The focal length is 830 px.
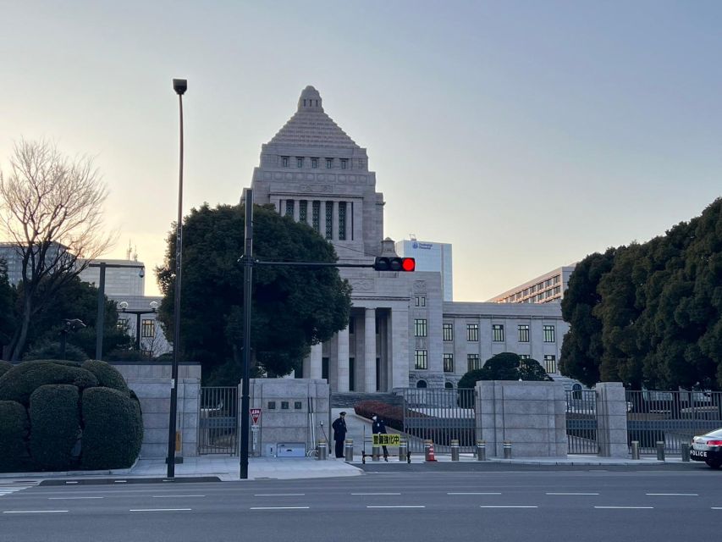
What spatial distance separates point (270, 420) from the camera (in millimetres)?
30627

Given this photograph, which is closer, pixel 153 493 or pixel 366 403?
pixel 153 493

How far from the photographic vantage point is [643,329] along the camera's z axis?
52.4 m

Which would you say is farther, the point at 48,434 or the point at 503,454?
the point at 503,454

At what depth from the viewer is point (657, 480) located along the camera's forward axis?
2054 centimetres

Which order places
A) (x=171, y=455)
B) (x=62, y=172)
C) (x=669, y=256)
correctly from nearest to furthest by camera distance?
(x=171, y=455) → (x=62, y=172) → (x=669, y=256)

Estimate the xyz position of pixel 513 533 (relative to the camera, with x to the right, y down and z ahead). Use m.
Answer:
(2.07, 3.58, 11.31)

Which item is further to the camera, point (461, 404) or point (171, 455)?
point (461, 404)

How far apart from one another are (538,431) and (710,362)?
20.5 m

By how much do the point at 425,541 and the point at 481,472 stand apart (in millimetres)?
13855

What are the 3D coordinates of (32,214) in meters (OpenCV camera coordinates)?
(-14.23, -2.44, 36.01)

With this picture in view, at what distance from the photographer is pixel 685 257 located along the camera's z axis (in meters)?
50.4

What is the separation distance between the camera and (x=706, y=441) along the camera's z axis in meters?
26.2

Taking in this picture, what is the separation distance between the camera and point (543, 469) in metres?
26.1

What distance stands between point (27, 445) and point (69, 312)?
116 feet

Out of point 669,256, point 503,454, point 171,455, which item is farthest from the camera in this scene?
point 669,256

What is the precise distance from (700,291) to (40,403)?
3637 centimetres

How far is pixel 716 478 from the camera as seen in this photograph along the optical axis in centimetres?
2164

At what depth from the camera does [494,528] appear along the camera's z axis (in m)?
11.9

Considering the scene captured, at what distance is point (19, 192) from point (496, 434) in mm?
22425

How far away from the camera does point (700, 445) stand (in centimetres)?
2640

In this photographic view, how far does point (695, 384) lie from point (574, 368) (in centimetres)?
1002

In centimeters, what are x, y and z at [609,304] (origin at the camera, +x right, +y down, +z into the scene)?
(1719, 231, 5737)
